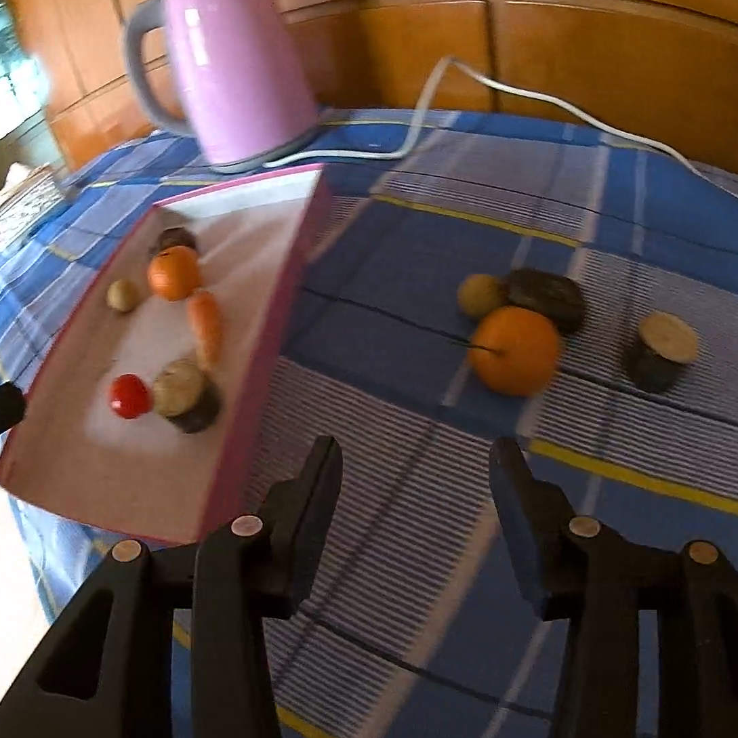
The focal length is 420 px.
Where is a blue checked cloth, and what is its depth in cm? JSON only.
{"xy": [410, 637], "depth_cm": 12.3}
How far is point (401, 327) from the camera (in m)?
0.230
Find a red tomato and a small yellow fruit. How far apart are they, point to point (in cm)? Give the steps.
Red tomato: pixel (131, 398), depth: about 18.7 cm
Small yellow fruit: pixel (482, 294), depth: about 21.6 cm
Difference in the image plane: about 19.7 cm
Depth difference = 21.6 - 18.7 = 2.9 cm
Distance = sqrt(difference in the image plane^2 + depth difference^2) = sqrt(19.7^2 + 2.9^2) = 19.9 cm
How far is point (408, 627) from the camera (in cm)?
12.6
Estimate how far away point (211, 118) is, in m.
0.362
